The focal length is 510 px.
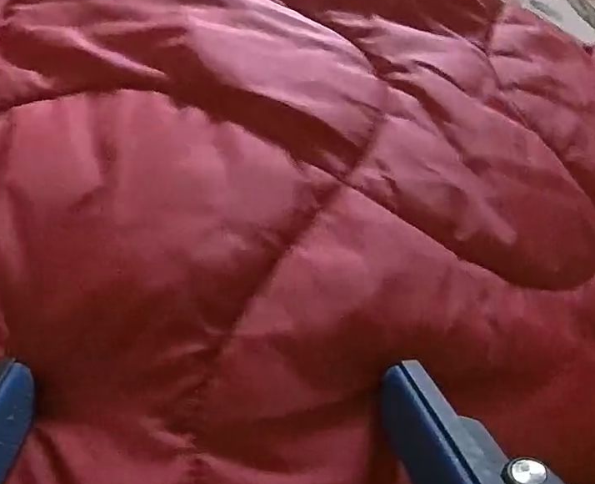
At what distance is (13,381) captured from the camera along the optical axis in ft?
0.302

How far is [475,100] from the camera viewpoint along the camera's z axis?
0.632 feet

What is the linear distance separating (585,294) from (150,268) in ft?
0.471

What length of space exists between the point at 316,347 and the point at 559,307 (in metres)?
0.087

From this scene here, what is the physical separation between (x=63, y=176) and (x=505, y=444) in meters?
0.141

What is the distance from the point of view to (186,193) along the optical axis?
13.5 centimetres

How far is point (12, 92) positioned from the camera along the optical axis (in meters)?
0.142

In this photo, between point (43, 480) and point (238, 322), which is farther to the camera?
point (238, 322)

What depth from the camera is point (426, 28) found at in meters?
0.222

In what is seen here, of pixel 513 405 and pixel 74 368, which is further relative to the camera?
pixel 513 405

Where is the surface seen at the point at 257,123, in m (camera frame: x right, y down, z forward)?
(-0.012, -0.037, 0.156)

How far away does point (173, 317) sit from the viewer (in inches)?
4.65

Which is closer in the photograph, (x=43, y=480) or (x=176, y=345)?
(x=43, y=480)

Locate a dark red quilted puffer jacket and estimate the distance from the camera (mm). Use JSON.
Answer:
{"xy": [198, 215], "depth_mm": 133}

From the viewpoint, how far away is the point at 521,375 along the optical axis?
0.447 ft

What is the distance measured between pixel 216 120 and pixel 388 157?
2.24 inches

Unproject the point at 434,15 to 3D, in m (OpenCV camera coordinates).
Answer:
(0.070, -0.107, 0.227)

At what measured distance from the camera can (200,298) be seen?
0.122 m
